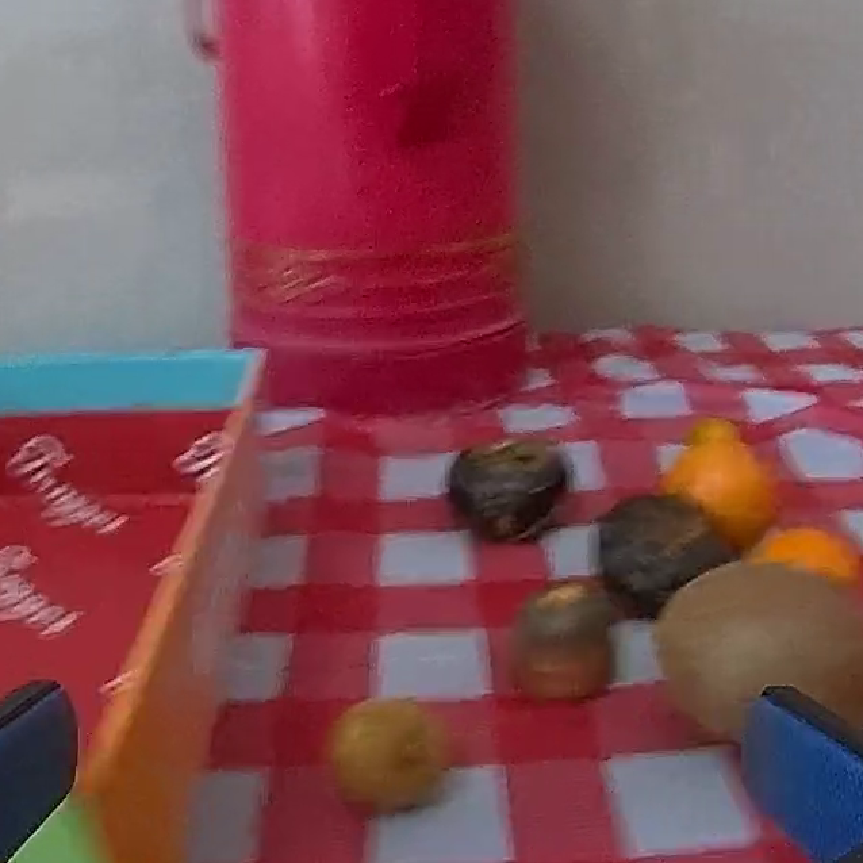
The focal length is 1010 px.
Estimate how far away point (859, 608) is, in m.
0.229
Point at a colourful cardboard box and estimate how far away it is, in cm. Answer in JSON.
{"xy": [172, 598], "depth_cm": 20.2}
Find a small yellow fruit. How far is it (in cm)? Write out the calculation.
Pixel: (390, 755)
Edge pixels: (329, 761), (449, 752)
Size in pixels = √((449 - 329)² + (761 - 752)²) = 120 px
True size ≈ 2.7 cm
Distance = focal length × true size / size in pixels = 1010 × 2.7 / 120 = 22.7 cm
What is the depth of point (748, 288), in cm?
59.6
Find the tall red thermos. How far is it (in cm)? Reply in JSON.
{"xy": [369, 57], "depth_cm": 39.5}
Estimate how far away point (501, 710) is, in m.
0.260
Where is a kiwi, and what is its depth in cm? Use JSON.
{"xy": [768, 645], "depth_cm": 22.1}
